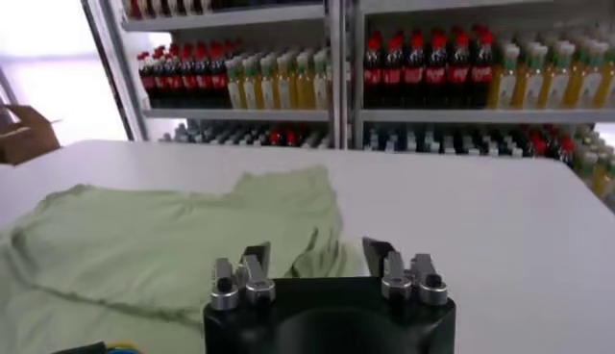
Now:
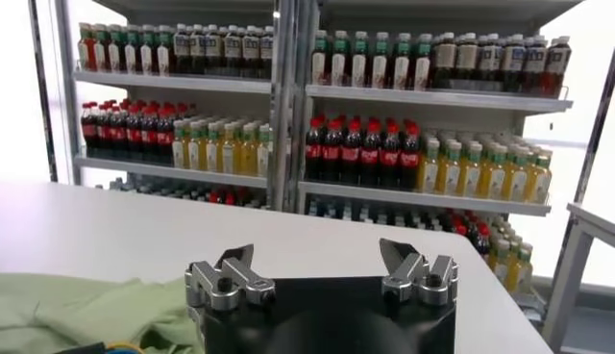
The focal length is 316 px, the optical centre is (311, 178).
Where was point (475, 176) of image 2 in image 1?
[562, 84]
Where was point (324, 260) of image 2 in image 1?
[415, 196]
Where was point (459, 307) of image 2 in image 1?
[569, 237]
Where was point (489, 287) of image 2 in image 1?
[600, 214]
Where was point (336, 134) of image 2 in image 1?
[397, 53]
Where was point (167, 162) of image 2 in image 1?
[225, 104]
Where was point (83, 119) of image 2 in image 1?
[140, 72]
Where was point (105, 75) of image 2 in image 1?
[151, 22]
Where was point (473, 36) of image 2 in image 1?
out of view
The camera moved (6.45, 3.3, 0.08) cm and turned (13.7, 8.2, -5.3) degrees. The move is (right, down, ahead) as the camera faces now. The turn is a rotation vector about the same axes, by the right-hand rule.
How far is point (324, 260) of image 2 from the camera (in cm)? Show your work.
In image 1: (415, 196)
Lens distortion: small
With the camera's turn undone = (415, 196) rotated by (-13.7, -8.2, 5.3) degrees = (365, 280)
Parallax in x = 365 - 324 = 41 px
Pixels from centre = 365 - 311 = 54 px
Depth = (focal length * move right - pixels from centre * move ahead) / parallax = (316 * 6.45 - 54 * 0.08) / 41 = (2038.2 - 4.32) / 41 = 2033.88 / 41 = 49.6 cm
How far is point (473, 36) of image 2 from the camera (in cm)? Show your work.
In image 1: out of view, so can't triangulate
Depth by eye: about 105.2 cm
